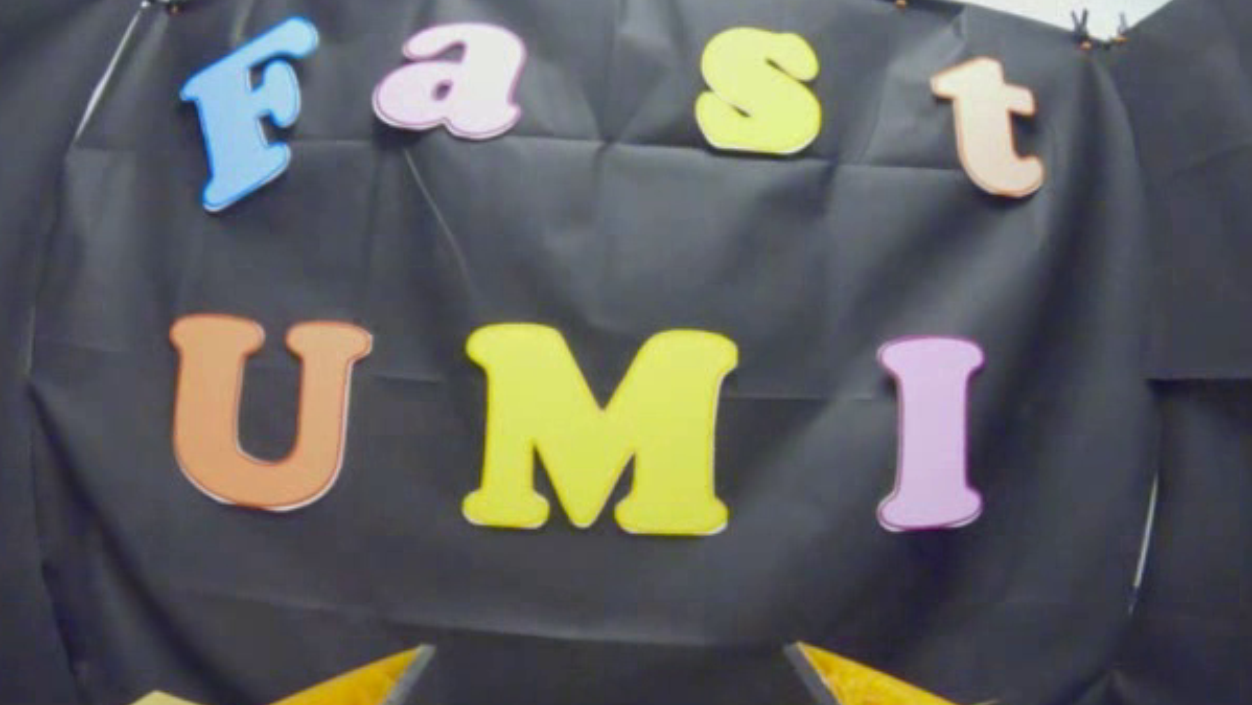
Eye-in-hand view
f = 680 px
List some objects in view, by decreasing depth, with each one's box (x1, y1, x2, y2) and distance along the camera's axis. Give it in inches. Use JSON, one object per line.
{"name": "blue foam letter", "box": [180, 17, 320, 211], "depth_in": 35.6}
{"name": "pink foam letter", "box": [372, 23, 527, 140], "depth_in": 35.3}
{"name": "yellow foam letter", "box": [696, 27, 821, 155], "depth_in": 35.3}
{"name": "orange foam letter", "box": [930, 59, 1045, 199], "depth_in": 34.5}
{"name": "yellow foam letter", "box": [462, 322, 738, 536], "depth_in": 33.5}
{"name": "orange foam letter", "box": [169, 314, 372, 510], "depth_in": 33.3}
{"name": "pink foam letter", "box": [878, 337, 984, 531], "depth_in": 33.0}

